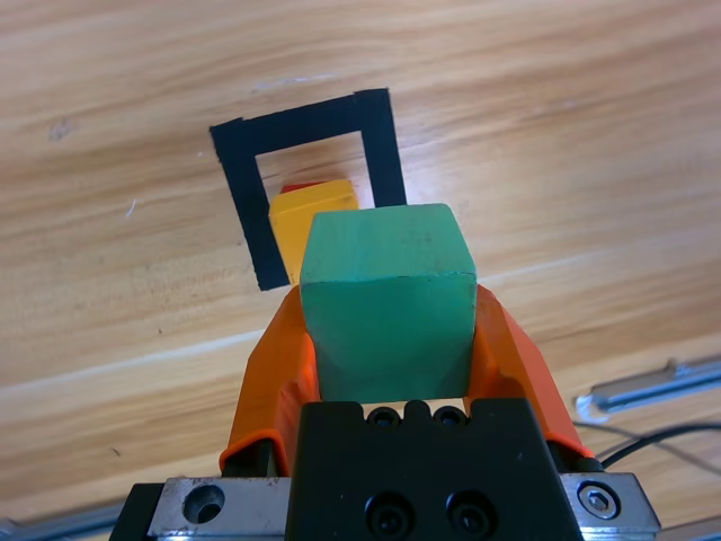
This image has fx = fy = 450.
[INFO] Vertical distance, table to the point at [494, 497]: 9 in.
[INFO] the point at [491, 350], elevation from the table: 7 in.
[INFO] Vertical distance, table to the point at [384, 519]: 9 in.
